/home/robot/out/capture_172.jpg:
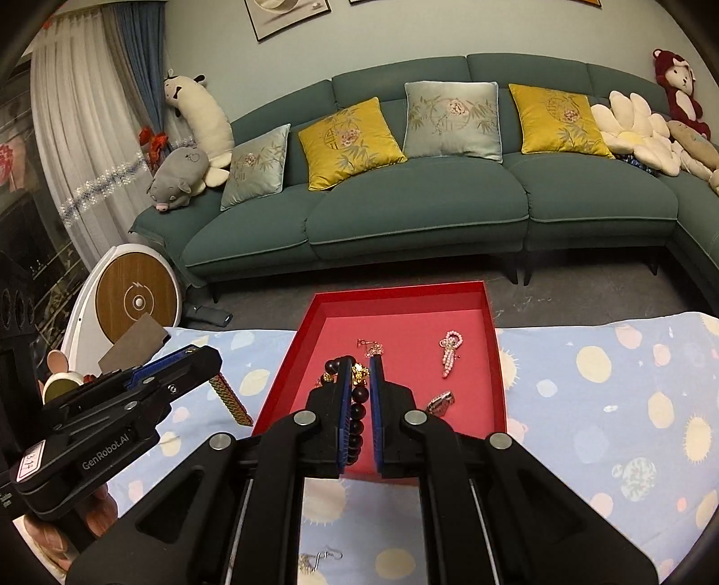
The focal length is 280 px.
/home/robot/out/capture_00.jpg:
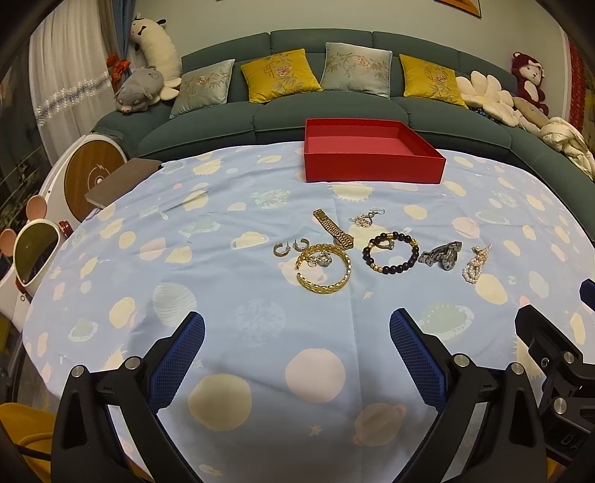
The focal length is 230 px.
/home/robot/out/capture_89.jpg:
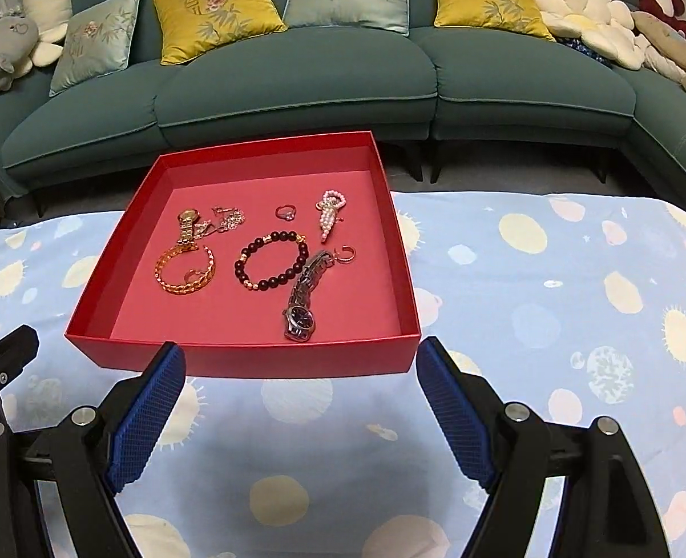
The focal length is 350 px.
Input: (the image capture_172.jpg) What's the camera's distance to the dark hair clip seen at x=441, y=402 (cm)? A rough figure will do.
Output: 26
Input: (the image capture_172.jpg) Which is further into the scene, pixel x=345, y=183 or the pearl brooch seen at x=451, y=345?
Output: pixel x=345, y=183
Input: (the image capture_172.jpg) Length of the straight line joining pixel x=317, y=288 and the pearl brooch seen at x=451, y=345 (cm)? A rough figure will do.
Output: 95
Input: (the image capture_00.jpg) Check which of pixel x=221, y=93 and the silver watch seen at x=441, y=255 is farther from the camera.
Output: pixel x=221, y=93
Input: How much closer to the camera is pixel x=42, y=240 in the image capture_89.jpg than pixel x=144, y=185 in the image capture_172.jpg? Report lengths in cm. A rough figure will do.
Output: 85
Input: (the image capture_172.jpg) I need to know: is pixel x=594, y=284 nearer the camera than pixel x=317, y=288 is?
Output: yes
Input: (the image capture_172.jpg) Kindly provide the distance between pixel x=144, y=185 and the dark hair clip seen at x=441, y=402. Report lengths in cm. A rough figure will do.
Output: 180
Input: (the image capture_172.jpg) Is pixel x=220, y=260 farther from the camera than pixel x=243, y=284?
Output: no
